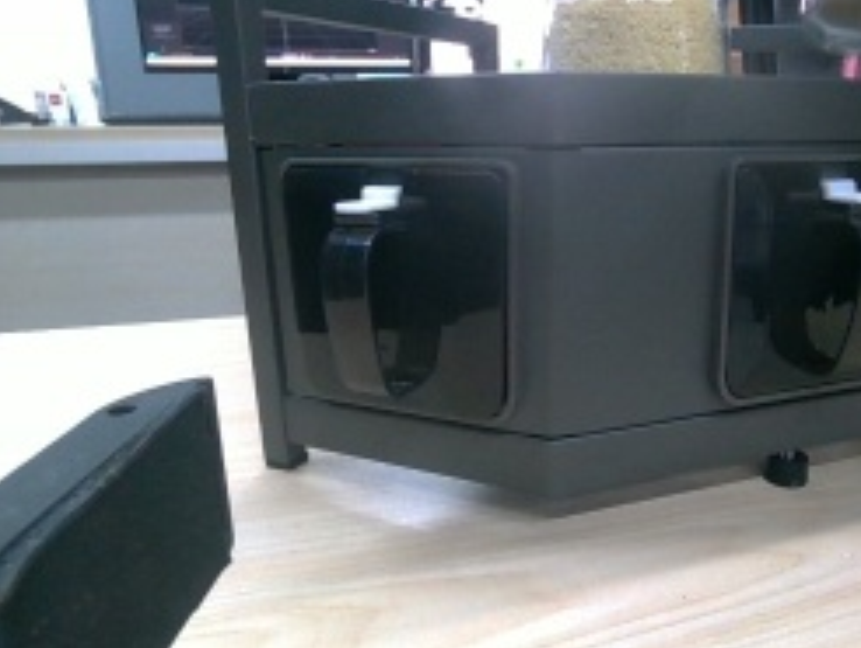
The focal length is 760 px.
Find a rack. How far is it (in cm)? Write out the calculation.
Position in the image: (610, 285)
Endpoints: (564, 503), (628, 74)
Size in the image = √((628 - 564)² + (503 - 74)²) = 434 px
True size ≈ 15.6 cm
Distance = focal length × true size / size in the image = 760 × 15.6 / 434 = 27.3 cm
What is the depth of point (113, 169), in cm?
144.9
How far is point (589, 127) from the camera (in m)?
0.254
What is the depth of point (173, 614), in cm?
8.3
